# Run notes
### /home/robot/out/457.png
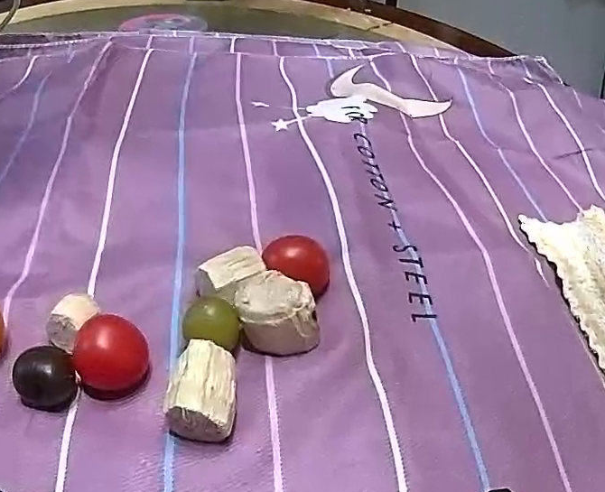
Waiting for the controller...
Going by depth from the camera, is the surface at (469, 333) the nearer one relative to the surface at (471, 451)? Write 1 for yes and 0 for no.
0
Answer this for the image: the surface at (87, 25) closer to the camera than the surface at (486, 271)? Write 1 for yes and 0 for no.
0
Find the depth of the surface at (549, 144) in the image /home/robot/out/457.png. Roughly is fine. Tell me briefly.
Its depth is about 18 inches.
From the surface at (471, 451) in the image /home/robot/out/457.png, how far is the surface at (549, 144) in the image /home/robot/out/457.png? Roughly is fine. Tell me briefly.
~13 inches
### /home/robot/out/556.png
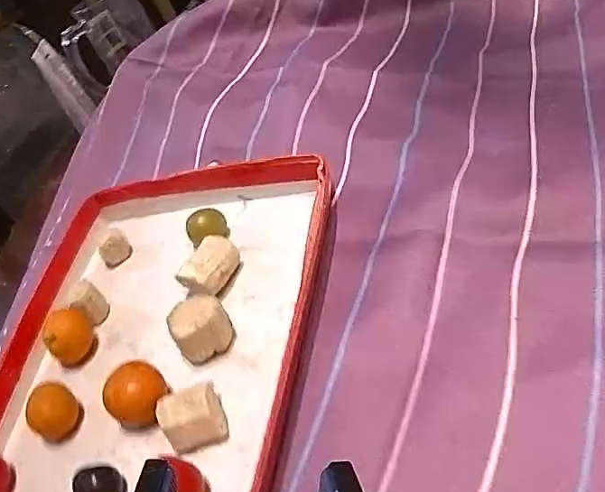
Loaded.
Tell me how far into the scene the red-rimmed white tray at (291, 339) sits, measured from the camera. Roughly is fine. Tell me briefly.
That's 10 inches.
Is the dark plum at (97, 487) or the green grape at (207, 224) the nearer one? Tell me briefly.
The nearer one is the dark plum.
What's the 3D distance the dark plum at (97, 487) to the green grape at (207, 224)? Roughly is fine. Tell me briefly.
That's roughly 7 inches.
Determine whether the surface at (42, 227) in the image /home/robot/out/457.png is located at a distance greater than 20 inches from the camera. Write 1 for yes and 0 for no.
0
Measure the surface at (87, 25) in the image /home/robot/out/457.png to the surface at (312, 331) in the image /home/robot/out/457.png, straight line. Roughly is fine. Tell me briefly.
It comes to 21 inches.
